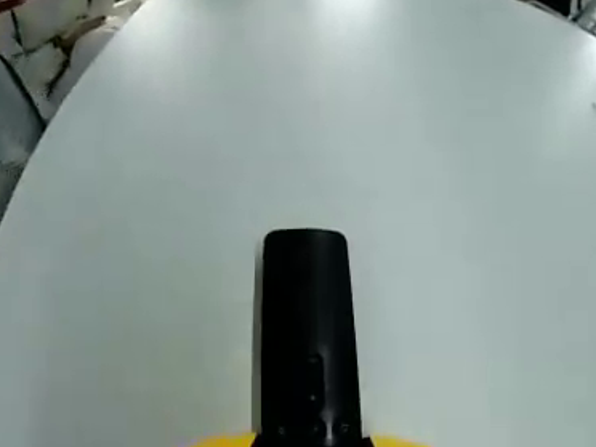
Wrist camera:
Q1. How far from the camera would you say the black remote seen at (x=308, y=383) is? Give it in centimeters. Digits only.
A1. 10.9

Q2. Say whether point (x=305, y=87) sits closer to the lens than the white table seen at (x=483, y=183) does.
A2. nope

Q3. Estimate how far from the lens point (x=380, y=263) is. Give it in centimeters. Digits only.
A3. 15.9

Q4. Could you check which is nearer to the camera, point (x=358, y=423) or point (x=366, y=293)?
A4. point (x=358, y=423)

